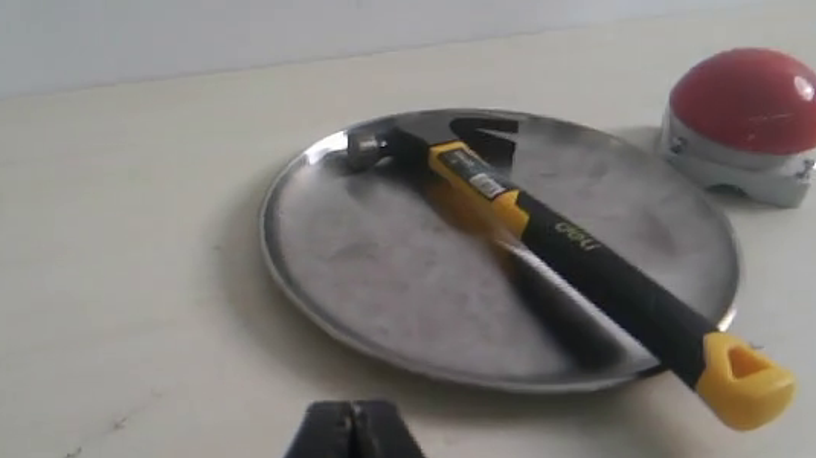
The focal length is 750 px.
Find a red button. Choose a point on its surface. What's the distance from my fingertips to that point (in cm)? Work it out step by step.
Where the fingertips would meet: pixel (355, 456), depth ≈ 12.0 cm
Red button: pixel (755, 99), depth ≈ 44.2 cm
Ahead = object depth - fingertip depth = 44.2 - 12.0 = 32.2 cm
Right of the fingertips ≈ 23.8 cm
Down from the fingertips ≈ -12.3 cm
Total distance = sqrt(ahead^2 + right^2 + down^2) = sqrt(32.2^2 + 23.8^2 + (-12.3)^2) = 41.9 cm
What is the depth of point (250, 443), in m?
0.32
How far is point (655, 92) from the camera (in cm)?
57.5
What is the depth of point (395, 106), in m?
0.56
